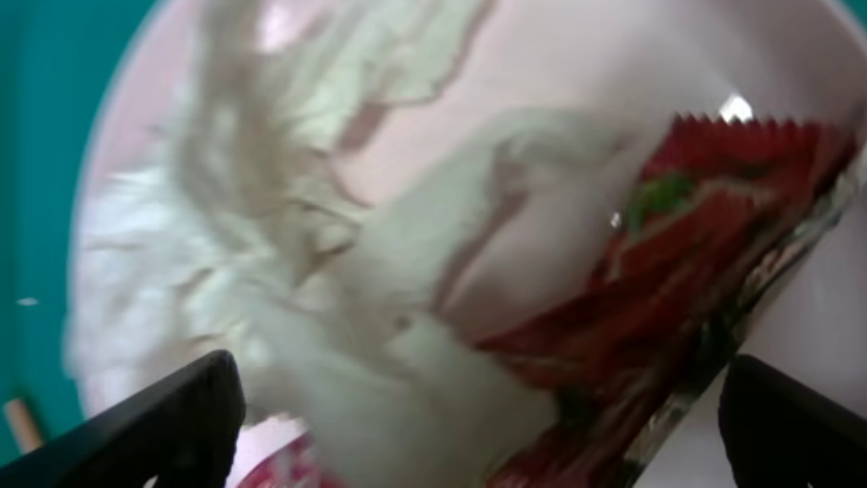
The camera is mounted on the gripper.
### Would the fingertips end up beyond the white plate @ 661,16 if the gripper moved forward exactly 0.09 m? Reply YES or NO.
YES

### What lateral direction should the gripper take to retreat from the white plate @ 661,16?
Left

### From the red wrapper @ 732,178, is the white plate @ 661,16 down or up in the frame?
Up

### Compared with the red wrapper @ 732,178, is the gripper farther left? Reply YES or NO.
YES

